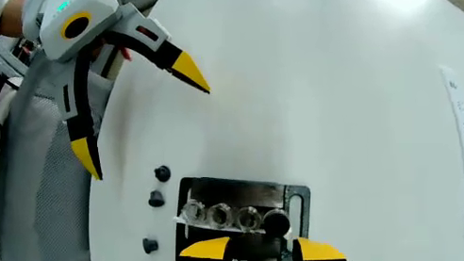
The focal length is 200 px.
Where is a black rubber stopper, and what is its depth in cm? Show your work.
Location: (276, 223)
Edges: (264, 220), (289, 227)
Size in the image = sqrt((289 - 264)**2 + (227 - 220)**2) = 26 px
Real size ~ 1.8 cm
Distance from the camera = focal length * real size / size in the image = 200 * 1.8 / 26 = 13.8 cm
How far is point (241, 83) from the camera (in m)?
0.24
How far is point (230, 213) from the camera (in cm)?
15.1
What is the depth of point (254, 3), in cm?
28.8
